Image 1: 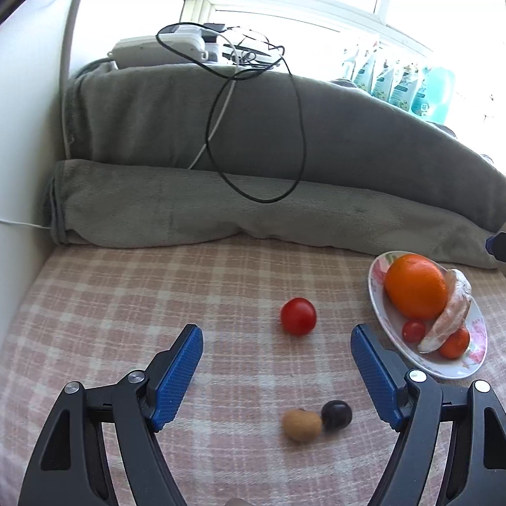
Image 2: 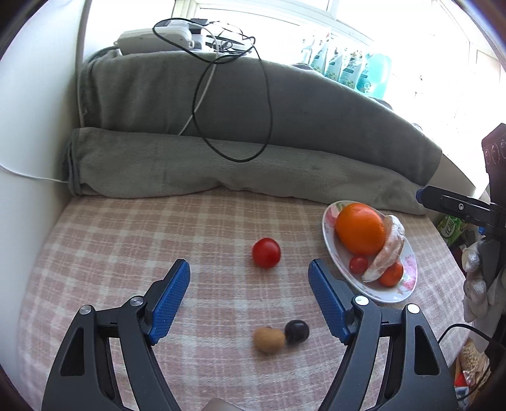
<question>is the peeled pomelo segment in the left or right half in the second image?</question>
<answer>right</answer>
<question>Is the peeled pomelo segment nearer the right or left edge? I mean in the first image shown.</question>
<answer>right</answer>
